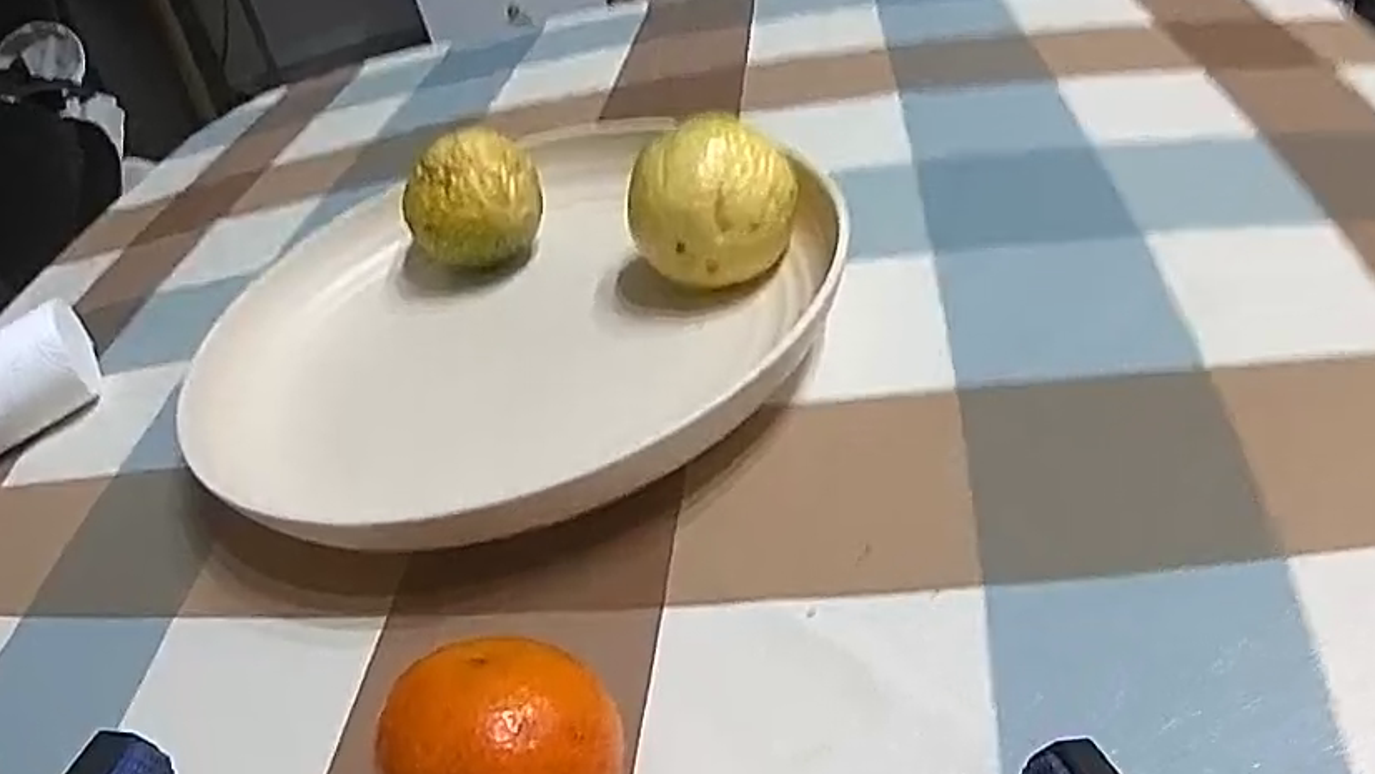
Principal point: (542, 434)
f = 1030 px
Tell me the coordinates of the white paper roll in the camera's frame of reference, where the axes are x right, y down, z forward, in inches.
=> (-8.7, -1.4, 13.9)
